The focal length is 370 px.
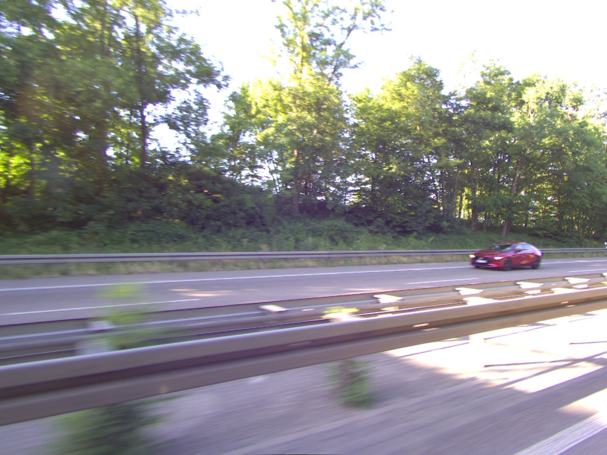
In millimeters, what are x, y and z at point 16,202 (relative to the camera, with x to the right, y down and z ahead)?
(-12412, -1025, 16063)

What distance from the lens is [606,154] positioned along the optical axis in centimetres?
4029

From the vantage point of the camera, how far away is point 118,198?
18.3m

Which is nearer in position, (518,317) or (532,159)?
(518,317)

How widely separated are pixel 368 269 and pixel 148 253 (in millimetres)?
9505

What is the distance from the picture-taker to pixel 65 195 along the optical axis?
55.9 feet

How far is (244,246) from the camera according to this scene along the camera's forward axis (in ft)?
66.9

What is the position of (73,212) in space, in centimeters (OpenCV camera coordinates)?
(-1104, -67, 1778)

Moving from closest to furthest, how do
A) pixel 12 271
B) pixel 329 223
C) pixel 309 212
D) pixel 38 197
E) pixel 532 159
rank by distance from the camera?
pixel 12 271 → pixel 38 197 → pixel 329 223 → pixel 309 212 → pixel 532 159

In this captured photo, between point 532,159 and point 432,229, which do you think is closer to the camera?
point 432,229

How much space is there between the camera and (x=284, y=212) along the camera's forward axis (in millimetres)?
24884

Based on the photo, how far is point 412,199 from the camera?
98.1 ft

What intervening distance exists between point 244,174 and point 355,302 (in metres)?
30.7

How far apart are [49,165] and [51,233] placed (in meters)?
3.50

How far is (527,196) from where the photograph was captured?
34.3 metres

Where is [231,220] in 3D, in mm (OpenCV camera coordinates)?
(-4140, -417, 21455)

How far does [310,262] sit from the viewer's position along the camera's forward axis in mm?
18822

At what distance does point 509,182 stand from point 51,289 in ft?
123

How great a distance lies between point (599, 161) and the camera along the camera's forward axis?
39.1 meters

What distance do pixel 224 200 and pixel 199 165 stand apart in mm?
2243

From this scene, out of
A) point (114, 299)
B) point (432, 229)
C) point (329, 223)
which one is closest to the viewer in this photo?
point (114, 299)

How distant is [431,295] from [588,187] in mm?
38803

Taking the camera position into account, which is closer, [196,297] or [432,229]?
[196,297]
